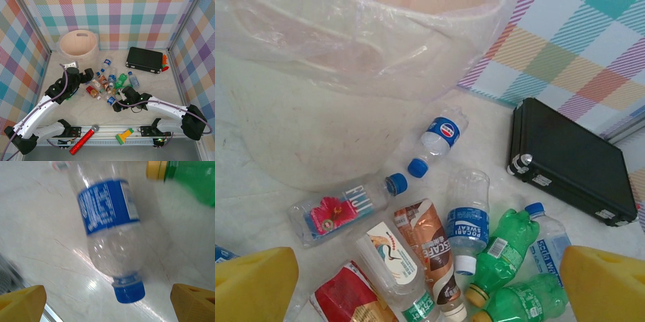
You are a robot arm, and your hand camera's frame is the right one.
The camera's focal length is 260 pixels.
| the plastic bottles at pixel (466, 221) horizontal side vs hand | Right |
